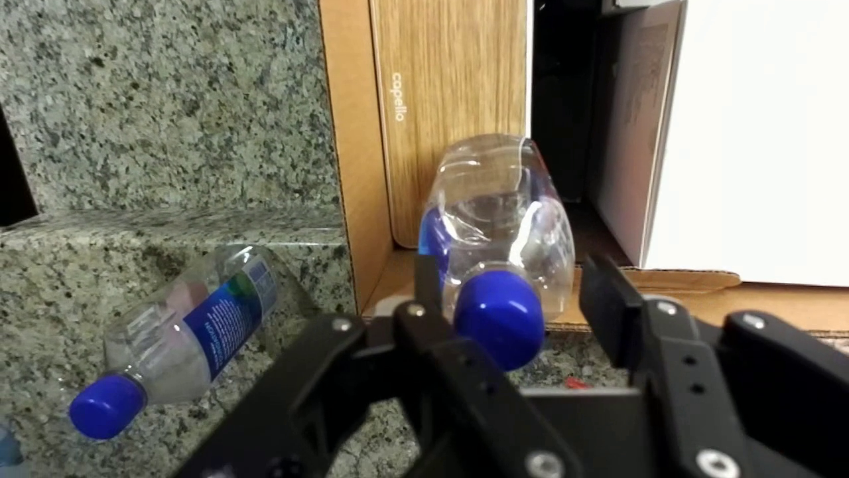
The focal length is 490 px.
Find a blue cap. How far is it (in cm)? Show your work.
Pixel: (499, 317)
Edge pixels: (465, 284), (541, 347)
Span in pixels = √((541 − 465)² + (347 − 284)²) = 99 px
Physical span ≈ 3.3 cm
Depth = focal length × physical span / span in pixels = 490 × 3.3 / 99 = 16.3 cm
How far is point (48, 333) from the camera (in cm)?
48.0
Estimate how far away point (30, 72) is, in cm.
50.9
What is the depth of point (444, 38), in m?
0.293
